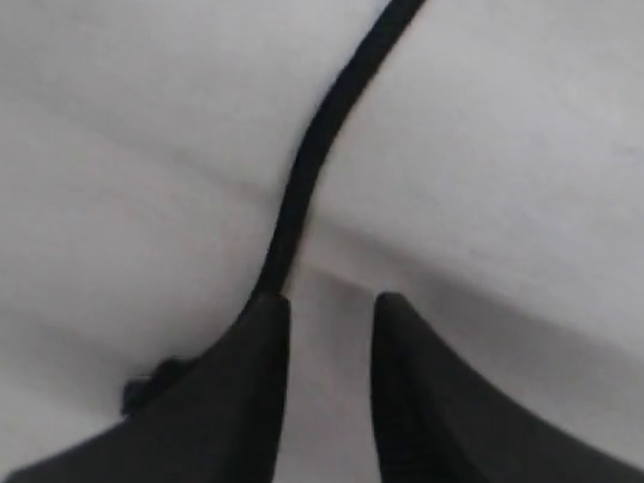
Figure out whether the surface at (x=85, y=422) or the surface at (x=600, y=151) is nearer the camera. -> the surface at (x=600, y=151)
The surface at (x=560, y=83): less than 10 centimetres from camera? -> no
Depth reading at the surface at (x=62, y=59)? -> approx. 15 centimetres
Tell me how far into the scene the surface at (x=157, y=104) sits, measured from the camera. -> approx. 15 centimetres
